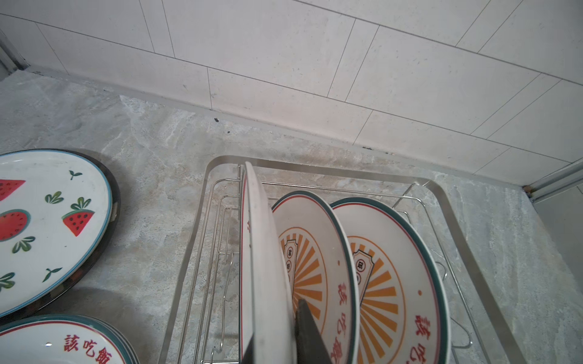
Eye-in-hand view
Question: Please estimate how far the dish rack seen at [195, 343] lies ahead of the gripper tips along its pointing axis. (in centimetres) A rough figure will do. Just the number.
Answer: 8

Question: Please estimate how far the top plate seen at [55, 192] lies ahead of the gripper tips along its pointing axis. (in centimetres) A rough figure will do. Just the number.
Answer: 19

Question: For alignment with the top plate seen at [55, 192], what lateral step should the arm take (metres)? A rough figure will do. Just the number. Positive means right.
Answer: -0.30

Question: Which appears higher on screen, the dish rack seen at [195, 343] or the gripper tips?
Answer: The gripper tips.

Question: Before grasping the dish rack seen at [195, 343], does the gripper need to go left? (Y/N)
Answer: Y.

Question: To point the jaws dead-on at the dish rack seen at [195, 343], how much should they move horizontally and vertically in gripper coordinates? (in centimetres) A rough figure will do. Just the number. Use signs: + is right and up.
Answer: -10, -16

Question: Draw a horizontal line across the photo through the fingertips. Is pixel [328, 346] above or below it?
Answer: Below.

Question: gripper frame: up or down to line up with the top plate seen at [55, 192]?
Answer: down

